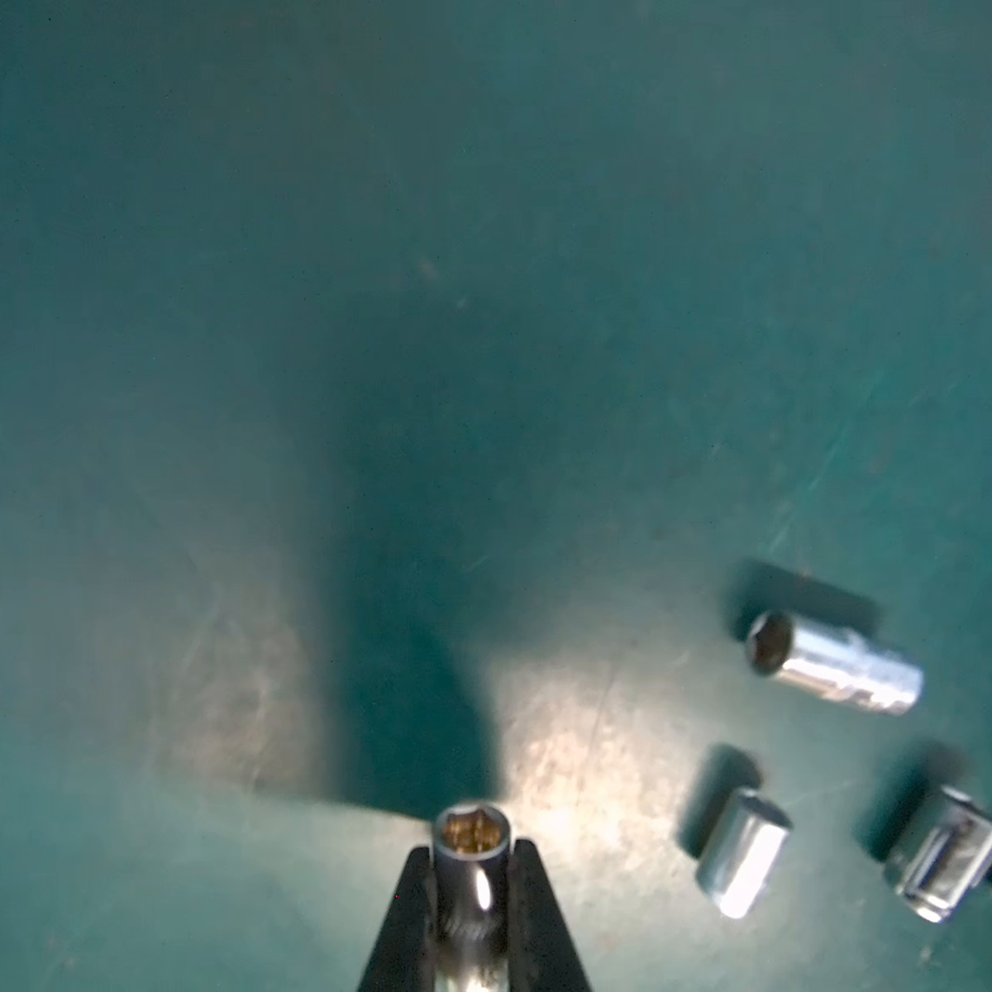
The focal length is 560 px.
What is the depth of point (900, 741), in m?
0.106
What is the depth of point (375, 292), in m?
0.081
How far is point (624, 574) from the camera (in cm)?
9.4
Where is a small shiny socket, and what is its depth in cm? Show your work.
Location: (751, 832)
Endpoints: (716, 905), (765, 800)
Size in the image = sqrt((765 - 716)^2 + (905 - 800)^2) = 116 px
Actual size: about 2.1 cm
Distance from the camera = focal length * actual size / size in the image = 560 * 2.1 / 116 = 10.1 cm
